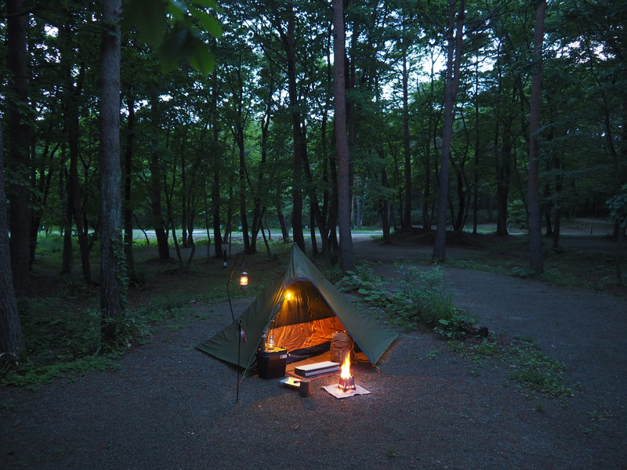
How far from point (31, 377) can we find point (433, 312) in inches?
260

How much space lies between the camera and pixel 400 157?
2952 centimetres

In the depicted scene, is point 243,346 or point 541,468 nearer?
point 541,468

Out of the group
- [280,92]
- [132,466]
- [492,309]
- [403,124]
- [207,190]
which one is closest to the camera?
[132,466]

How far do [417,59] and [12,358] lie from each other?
82.5 feet

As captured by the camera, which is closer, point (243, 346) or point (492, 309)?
point (243, 346)

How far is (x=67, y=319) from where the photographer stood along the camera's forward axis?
859 cm

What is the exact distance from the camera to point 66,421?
4.41 metres

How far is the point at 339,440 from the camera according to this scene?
13.4ft

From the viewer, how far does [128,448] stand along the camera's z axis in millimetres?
3895

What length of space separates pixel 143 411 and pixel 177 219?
14.1 meters

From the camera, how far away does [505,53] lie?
20.9 metres

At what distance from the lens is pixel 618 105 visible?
39.3 feet

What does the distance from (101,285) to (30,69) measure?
5587mm

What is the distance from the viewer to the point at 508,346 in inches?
270

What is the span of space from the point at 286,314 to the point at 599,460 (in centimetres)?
498

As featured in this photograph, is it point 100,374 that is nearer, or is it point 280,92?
point 100,374

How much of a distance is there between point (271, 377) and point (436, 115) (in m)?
21.9

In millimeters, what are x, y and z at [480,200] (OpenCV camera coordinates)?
(18793, -3917, 45312)

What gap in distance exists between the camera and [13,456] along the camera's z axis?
3672 mm

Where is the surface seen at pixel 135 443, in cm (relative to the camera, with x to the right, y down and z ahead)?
(-175, 206, 398)

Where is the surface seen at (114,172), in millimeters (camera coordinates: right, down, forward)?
(-3370, -1053, 6816)

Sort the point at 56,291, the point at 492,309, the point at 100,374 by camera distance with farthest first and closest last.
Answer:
the point at 56,291, the point at 492,309, the point at 100,374
